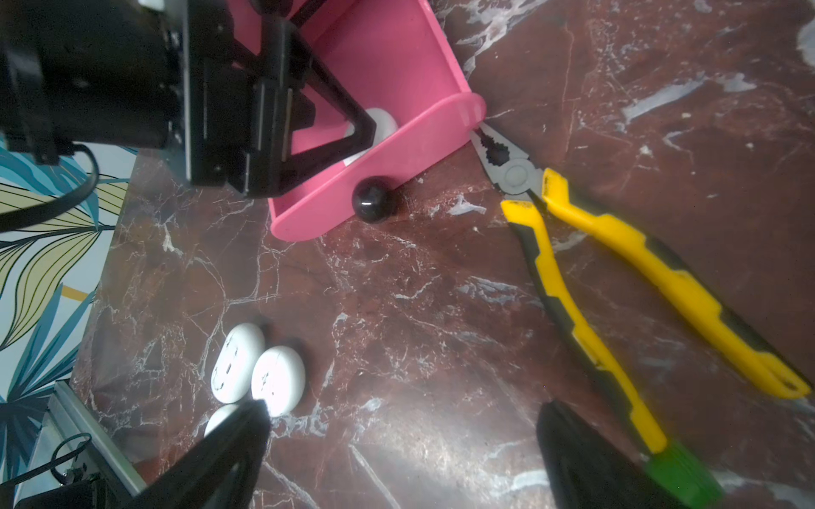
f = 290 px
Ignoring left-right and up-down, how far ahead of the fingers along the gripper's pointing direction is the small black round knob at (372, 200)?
~12.3 centimetres
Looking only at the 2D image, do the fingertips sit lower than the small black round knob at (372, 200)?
yes
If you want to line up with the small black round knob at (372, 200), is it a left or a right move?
left
